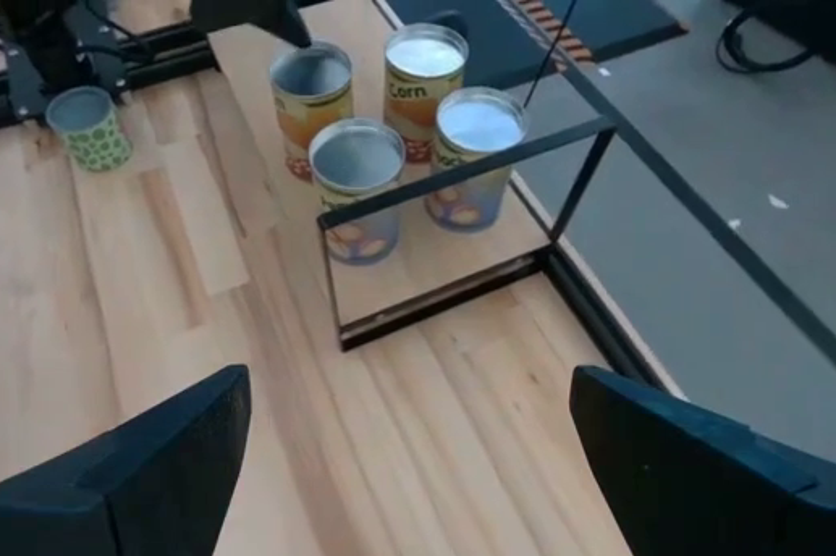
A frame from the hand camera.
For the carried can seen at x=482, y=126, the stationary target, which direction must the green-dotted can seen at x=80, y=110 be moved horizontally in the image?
right
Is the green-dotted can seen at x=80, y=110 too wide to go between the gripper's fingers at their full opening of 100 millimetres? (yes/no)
no
